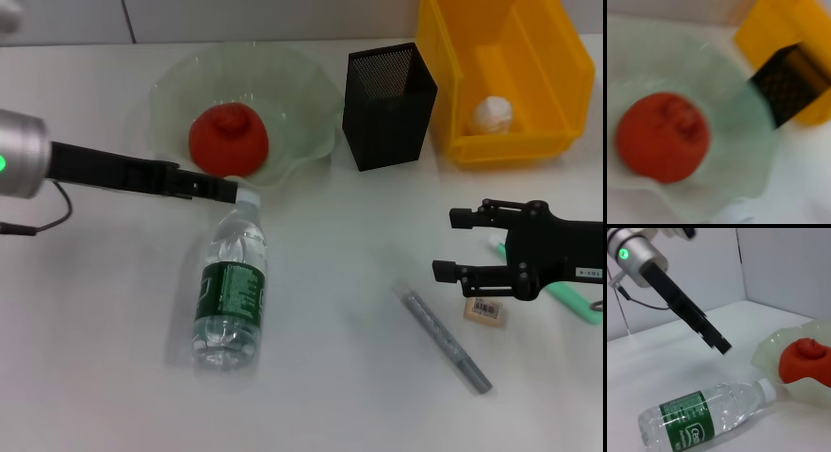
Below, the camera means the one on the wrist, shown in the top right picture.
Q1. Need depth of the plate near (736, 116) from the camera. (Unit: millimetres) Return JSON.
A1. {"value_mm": 349}

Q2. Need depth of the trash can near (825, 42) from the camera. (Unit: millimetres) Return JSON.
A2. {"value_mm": 519}

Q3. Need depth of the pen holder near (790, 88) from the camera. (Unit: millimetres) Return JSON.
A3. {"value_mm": 355}

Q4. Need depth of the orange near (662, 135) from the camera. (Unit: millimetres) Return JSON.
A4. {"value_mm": 246}

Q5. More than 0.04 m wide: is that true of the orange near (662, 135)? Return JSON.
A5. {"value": true}

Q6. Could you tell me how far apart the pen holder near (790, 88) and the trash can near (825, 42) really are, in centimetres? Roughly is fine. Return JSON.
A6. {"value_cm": 21}

